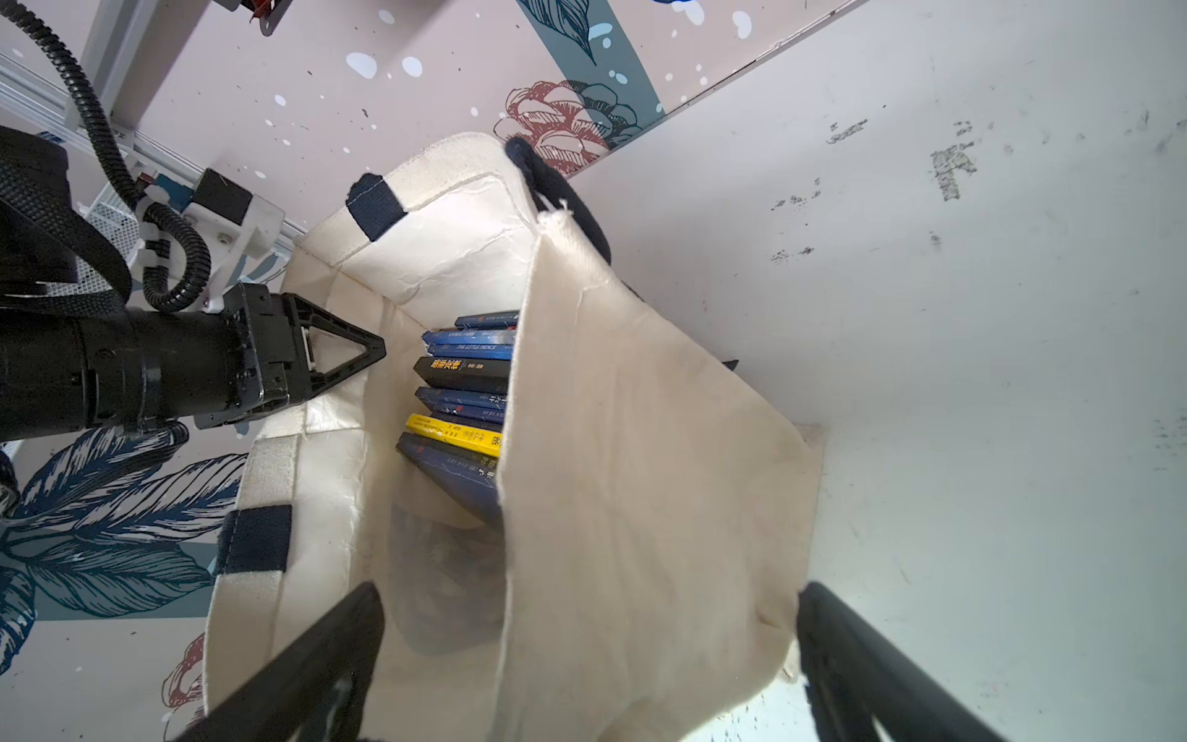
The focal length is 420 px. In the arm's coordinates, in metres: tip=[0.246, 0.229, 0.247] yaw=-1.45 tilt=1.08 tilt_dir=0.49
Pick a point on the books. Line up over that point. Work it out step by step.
Books: pixel (462, 397)
Going straight down, the gripper lands at: (801, 611)
Offset right in the picture ~ -0.162 m
Offset up in the picture ~ 0.120 m
Picture right, in the arm's axes = (cos(yaw), sin(yaw)) = (cos(-1.45), sin(-1.45)) = (0.121, -0.993)
Picture up, in the arm's axes = (-sin(yaw), cos(yaw)) = (0.993, 0.121)
Move = offset right * picture right + offset up * picture up = -0.162 * (0.121, -0.993) + 0.120 * (0.993, 0.121) = (0.100, 0.175) m
Target = tip + move = (0.246, 0.229) + (0.100, 0.175) = (0.346, 0.404) m
Distance to move = sqrt(0.100**2 + 0.175**2) = 0.202 m
Lined up before moving (within 0.02 m)? 0.202 >= 0.02, so no
